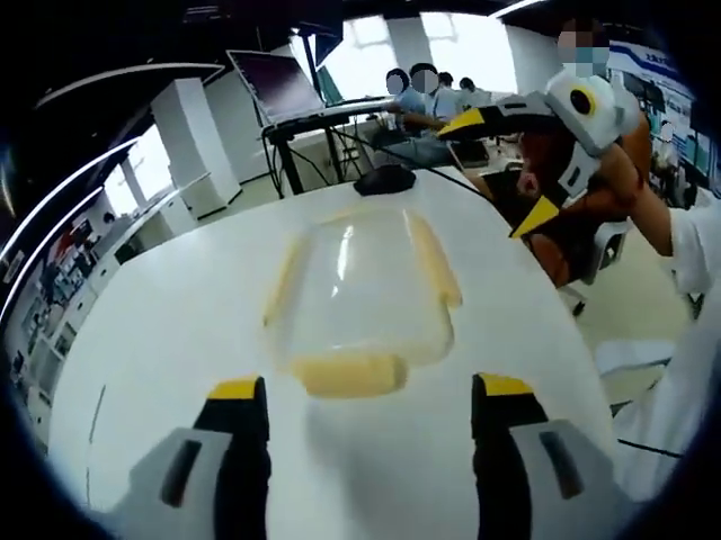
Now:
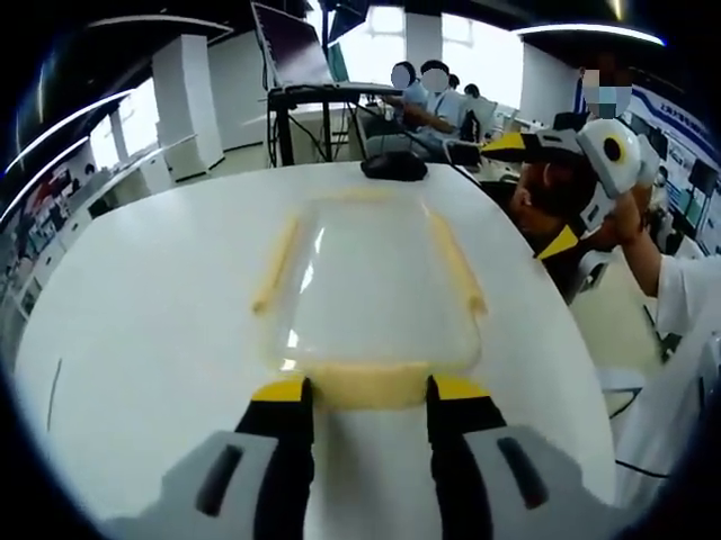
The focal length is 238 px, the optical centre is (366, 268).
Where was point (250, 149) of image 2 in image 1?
[265, 178]
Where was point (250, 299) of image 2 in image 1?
[260, 317]
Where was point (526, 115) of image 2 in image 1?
hidden
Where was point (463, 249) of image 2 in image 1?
[444, 247]
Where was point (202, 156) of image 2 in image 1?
[219, 192]
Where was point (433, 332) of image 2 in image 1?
[407, 327]
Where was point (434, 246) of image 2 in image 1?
[416, 250]
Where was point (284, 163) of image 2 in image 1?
[293, 191]
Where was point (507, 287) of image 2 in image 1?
[487, 277]
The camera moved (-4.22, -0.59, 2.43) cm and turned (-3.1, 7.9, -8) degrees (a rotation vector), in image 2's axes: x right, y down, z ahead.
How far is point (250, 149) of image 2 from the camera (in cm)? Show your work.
Match in image 1: (265, 178)
Lens distortion: too large to triangulate
Depth ≈ 355.8 cm
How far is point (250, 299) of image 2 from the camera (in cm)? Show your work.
Match in image 1: (260, 317)
Lens distortion: too large to triangulate
Depth ≈ 16.9 cm
